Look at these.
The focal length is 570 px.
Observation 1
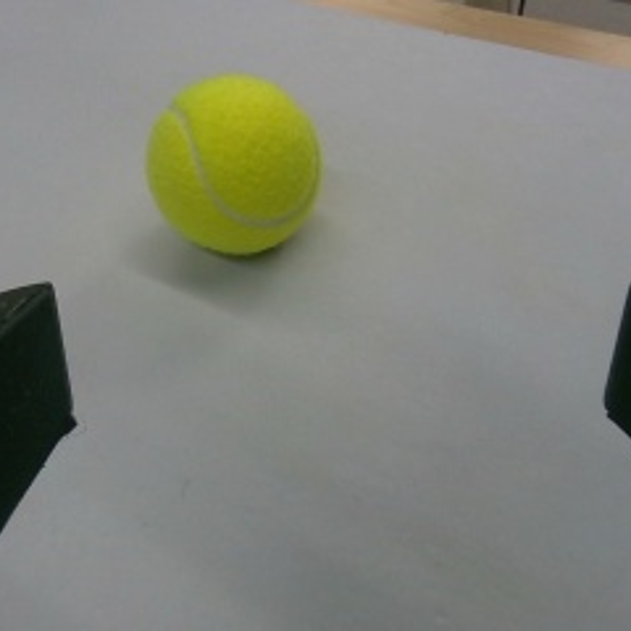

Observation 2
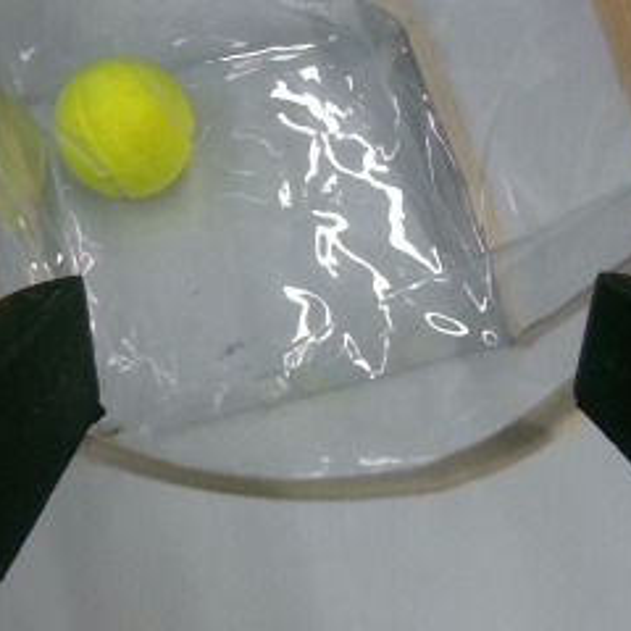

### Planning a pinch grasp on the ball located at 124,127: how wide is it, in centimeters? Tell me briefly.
Around 6.8 cm across.

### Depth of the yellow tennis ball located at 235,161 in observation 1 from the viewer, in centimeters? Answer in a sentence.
The yellow tennis ball located at 235,161 in observation 1 sits about 19.2 cm away.

